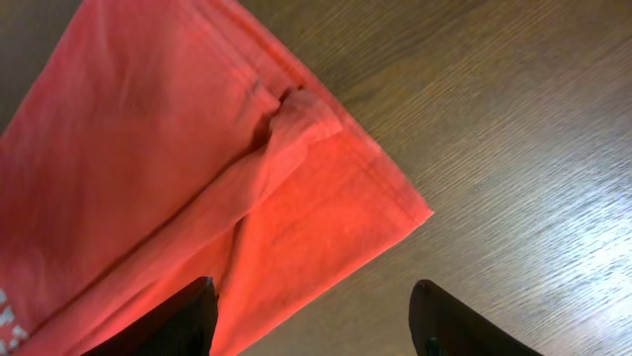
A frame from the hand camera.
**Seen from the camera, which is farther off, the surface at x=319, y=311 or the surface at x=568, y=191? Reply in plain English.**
It's the surface at x=319, y=311.

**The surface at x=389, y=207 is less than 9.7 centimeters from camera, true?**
Nope

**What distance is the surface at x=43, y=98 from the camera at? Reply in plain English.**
Around 31.0 centimeters.

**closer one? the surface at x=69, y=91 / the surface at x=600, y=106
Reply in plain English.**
Closer: the surface at x=600, y=106

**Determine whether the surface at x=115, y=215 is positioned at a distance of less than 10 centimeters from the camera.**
Nope

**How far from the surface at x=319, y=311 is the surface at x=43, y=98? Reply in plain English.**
That's roughly 33.1 centimeters.

